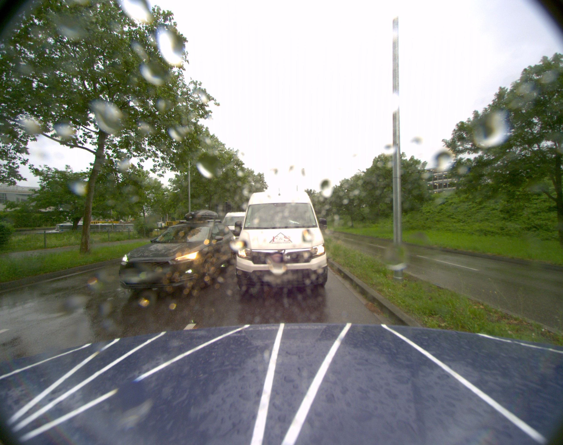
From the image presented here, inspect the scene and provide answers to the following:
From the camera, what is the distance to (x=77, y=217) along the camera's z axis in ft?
73.4

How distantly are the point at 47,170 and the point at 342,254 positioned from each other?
34.0 m

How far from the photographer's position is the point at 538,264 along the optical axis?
25.1ft

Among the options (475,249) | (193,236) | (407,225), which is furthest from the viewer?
(407,225)

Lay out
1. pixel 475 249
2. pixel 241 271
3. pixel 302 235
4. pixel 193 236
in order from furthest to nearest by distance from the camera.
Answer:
pixel 475 249 > pixel 193 236 > pixel 302 235 > pixel 241 271

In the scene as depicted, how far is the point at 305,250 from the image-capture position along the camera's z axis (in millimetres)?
3924

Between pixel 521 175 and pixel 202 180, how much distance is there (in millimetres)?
23679

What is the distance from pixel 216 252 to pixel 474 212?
27.1 meters

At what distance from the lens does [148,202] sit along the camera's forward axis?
48.0 feet

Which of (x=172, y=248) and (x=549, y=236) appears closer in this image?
(x=172, y=248)

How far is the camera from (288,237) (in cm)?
436

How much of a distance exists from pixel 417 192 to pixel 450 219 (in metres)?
5.92

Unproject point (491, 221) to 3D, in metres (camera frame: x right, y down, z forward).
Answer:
(19.19, -0.32, 18.17)

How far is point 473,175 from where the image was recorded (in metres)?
11.8

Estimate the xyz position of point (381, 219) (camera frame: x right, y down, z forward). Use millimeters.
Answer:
(19706, -1127, 39274)

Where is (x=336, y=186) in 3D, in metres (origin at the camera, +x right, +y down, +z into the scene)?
(10.57, -7.47, 38.72)

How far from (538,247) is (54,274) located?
21235 mm

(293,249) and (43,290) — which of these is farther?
(43,290)

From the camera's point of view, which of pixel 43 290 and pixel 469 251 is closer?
pixel 43 290

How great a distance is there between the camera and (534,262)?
7.84 m

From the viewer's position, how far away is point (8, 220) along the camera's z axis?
23.0m

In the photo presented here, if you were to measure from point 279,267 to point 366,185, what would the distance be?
24621mm

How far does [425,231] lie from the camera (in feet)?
72.0
